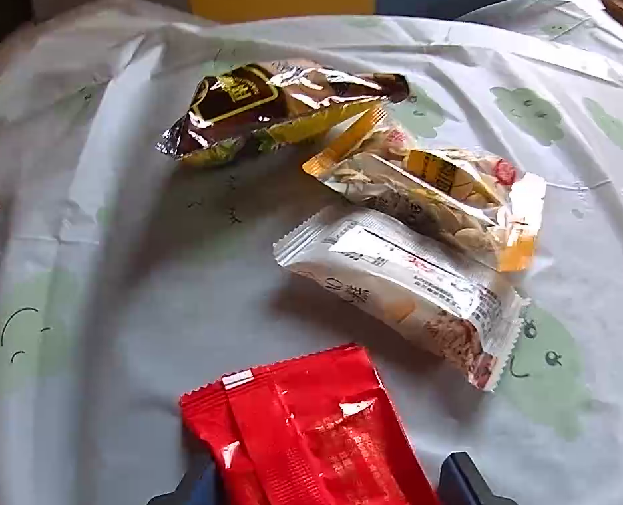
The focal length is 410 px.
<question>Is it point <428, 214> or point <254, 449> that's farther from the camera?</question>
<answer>point <428, 214></answer>
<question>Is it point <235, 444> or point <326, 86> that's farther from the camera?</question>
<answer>point <326, 86></answer>
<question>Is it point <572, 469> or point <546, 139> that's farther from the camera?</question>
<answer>point <546, 139></answer>
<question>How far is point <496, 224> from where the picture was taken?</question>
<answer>approx. 150 mm</answer>
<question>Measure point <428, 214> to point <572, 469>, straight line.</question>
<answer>approx. 112 mm</answer>
